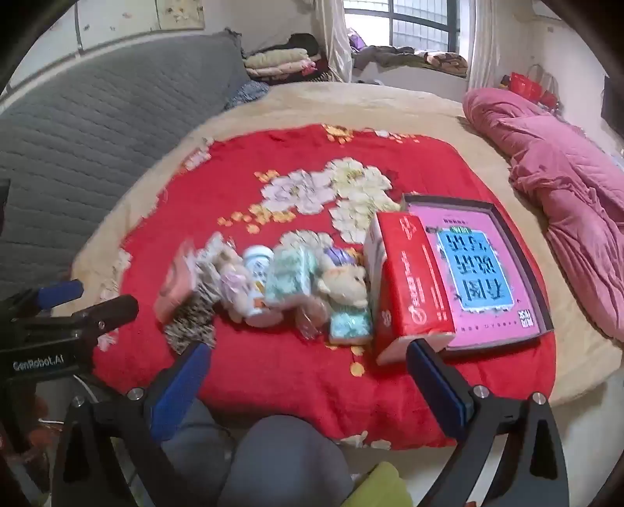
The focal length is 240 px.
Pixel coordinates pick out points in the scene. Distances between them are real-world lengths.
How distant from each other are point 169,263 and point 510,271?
2.044 feet

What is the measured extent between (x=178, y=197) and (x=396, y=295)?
0.559m

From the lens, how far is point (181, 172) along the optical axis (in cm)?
61.0

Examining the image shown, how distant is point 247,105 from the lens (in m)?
1.057

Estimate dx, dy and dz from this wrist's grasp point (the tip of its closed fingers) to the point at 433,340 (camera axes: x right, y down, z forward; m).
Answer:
(0.125, 0.033, 0.084)

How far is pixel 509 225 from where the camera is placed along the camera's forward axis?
38.4cm

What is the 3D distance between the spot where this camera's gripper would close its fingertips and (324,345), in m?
0.161

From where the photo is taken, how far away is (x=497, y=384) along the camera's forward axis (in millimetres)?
220

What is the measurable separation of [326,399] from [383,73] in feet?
10.137

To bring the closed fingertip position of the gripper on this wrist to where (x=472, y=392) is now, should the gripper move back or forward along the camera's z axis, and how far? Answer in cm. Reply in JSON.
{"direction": "back", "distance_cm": 6.8}

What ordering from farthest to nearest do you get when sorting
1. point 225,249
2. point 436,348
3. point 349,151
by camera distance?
point 349,151, point 225,249, point 436,348

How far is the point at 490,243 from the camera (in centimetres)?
36.3

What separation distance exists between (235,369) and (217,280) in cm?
11.5

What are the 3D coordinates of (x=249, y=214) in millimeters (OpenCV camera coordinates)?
(-119, -115, 453)

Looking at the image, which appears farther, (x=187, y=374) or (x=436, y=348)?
(x=436, y=348)

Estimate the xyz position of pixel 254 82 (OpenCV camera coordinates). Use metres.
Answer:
(-0.391, -1.339, 1.263)

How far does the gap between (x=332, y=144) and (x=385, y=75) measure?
2.485 metres

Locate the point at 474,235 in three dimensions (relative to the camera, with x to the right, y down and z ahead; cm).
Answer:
(31.7, -7.1, 37.8)

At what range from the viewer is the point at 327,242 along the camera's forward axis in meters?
0.385

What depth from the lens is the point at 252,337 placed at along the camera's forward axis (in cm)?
29.7

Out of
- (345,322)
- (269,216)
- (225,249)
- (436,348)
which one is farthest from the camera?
(269,216)

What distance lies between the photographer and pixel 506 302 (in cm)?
28.8

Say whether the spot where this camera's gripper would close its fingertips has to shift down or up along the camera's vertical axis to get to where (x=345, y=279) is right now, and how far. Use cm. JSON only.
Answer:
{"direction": "up", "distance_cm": 2.8}

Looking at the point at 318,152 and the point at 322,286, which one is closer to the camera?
the point at 322,286

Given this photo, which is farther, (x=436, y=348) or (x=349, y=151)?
(x=349, y=151)

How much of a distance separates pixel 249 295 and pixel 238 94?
5.000ft

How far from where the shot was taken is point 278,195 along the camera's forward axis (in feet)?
1.595
